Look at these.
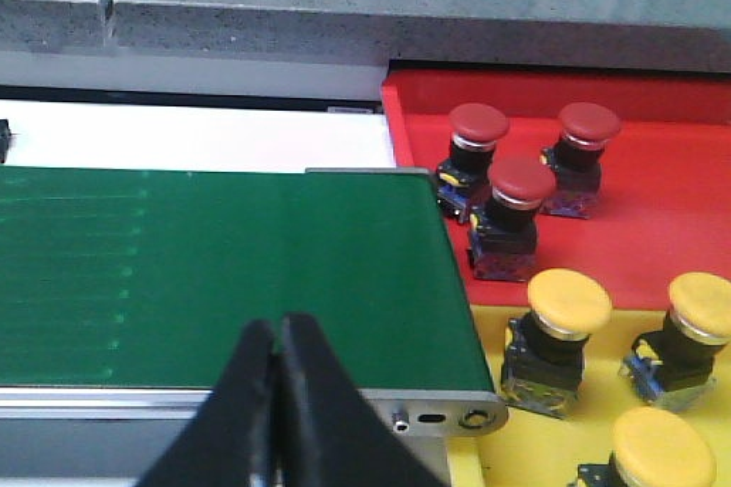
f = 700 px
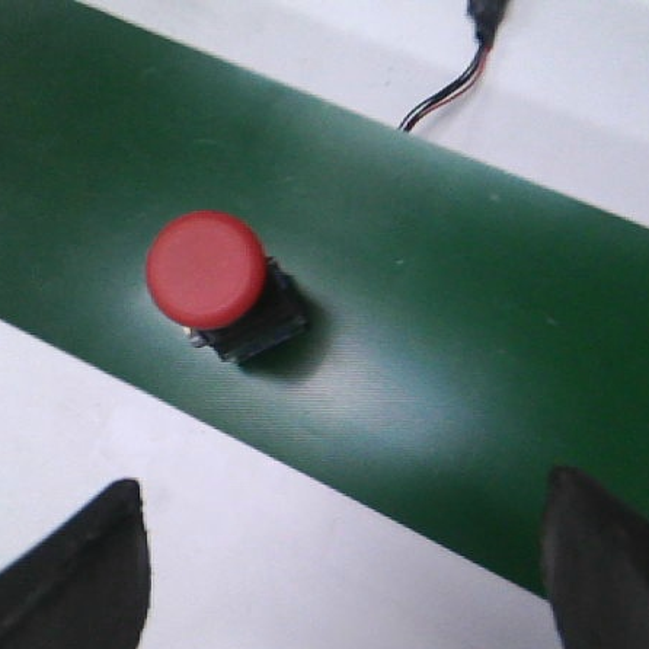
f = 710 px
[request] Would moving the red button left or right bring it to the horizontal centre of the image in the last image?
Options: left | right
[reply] right
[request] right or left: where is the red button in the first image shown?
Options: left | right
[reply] right
